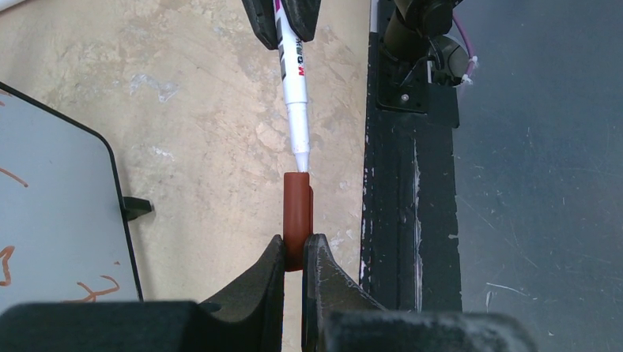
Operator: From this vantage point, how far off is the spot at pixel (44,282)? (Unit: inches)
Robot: Around 8.8 inches
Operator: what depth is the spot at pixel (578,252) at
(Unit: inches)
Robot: Around 15.4 inches
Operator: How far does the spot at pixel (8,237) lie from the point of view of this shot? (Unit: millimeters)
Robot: Around 214 millimeters
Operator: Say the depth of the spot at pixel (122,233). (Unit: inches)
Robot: Around 12.6 inches
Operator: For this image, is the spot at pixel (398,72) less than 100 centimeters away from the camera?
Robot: Yes
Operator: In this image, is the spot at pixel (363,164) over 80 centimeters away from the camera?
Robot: No
